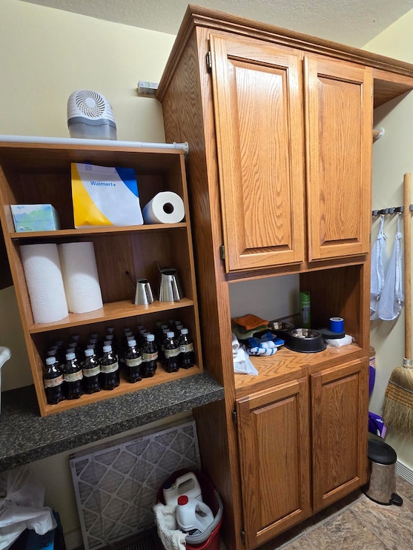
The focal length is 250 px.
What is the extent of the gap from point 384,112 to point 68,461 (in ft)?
8.17

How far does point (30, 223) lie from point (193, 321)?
27.9 inches

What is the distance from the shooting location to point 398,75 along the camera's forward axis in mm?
1270

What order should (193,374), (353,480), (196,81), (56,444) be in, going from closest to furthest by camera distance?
1. (56,444)
2. (196,81)
3. (193,374)
4. (353,480)

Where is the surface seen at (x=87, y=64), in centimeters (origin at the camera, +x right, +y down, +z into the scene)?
(-54, -93, 115)

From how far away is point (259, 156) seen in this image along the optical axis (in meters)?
0.96

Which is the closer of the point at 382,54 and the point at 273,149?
the point at 273,149

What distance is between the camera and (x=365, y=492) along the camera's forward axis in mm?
1389

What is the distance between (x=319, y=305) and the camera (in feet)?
4.97

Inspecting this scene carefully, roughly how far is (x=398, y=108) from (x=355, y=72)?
1.68 feet

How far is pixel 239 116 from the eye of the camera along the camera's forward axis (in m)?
0.92

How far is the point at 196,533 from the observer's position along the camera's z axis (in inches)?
39.1

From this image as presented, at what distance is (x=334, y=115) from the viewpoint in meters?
1.08

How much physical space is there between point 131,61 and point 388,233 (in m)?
1.64

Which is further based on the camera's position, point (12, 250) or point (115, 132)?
point (115, 132)

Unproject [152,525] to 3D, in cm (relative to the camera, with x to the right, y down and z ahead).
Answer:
(-29, 134, 125)

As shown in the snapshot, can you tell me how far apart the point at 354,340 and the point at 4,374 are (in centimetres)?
169

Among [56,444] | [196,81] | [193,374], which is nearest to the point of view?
[56,444]

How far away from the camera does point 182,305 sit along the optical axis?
103 cm

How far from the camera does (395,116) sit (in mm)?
1445

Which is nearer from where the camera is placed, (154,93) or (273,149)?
(273,149)

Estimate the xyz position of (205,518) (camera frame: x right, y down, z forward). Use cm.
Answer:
(0, 109, 105)

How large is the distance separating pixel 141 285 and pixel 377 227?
144cm
